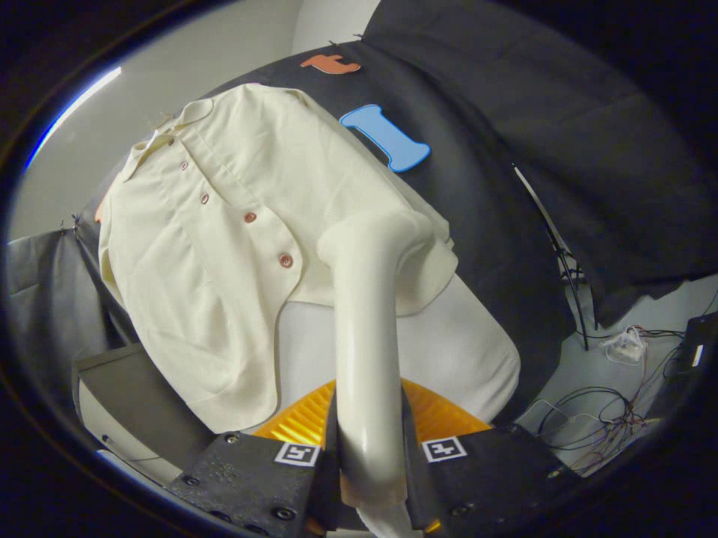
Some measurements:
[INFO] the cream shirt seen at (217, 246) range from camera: 0.238 metres
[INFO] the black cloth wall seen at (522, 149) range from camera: 0.581 metres
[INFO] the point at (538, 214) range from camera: 0.663 metres
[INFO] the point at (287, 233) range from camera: 0.240 metres
